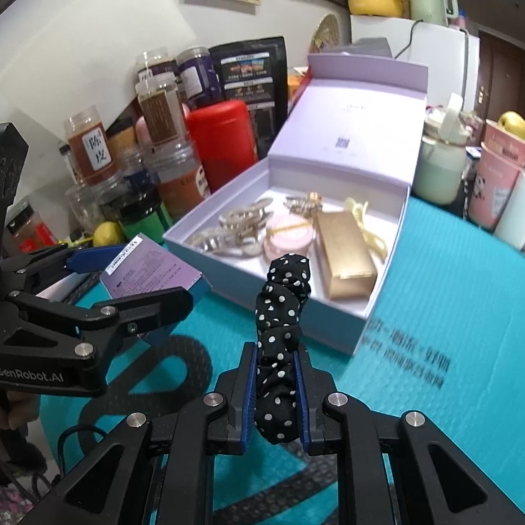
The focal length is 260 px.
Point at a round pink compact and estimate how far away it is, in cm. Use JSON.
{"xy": [290, 234], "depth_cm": 26.5}
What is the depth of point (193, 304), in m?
0.136
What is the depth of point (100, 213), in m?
0.350
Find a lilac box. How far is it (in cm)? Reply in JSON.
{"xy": [350, 137], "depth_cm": 32.1}
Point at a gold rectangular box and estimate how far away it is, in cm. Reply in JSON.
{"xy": [347, 267], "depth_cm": 22.3}
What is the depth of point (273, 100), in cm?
37.0
